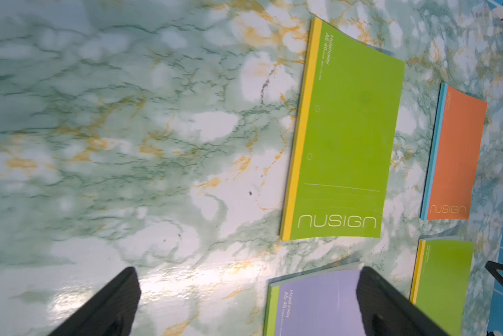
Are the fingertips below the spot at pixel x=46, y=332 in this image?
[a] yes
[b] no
[b] no
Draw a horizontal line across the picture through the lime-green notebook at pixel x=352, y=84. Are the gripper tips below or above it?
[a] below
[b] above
[a] below
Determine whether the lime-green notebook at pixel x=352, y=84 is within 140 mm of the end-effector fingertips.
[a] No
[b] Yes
[a] No
